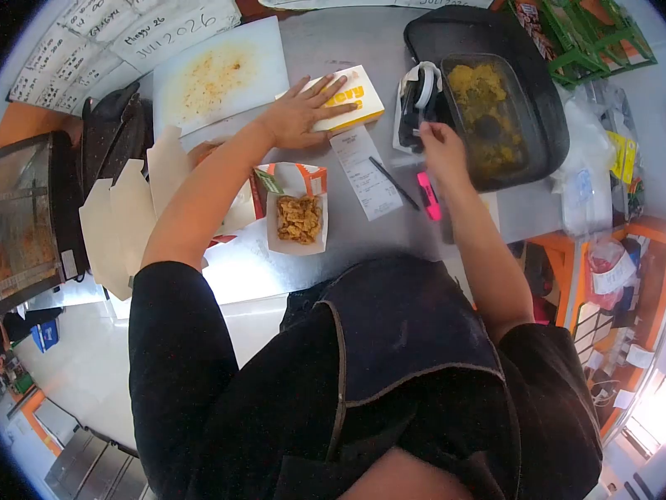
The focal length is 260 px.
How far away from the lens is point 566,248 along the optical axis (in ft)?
1.83

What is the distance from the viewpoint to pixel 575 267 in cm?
53.3

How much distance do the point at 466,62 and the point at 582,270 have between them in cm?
70.2

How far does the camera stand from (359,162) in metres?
0.49

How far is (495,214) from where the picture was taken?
461 mm

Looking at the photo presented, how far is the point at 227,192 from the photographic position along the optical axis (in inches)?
12.18

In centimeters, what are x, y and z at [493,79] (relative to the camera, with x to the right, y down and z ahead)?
(36.3, -39.9, 40.1)

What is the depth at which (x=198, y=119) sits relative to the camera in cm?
45.1

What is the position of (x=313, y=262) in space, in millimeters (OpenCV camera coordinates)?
(-40, 25, 527)

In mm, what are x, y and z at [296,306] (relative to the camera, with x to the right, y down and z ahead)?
(-74, 114, 505)

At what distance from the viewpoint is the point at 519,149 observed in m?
0.45

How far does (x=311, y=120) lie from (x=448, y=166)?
9.27 inches

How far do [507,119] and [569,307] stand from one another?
2.111 ft

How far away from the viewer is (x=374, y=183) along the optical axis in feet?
1.63

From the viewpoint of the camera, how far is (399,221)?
676 millimetres
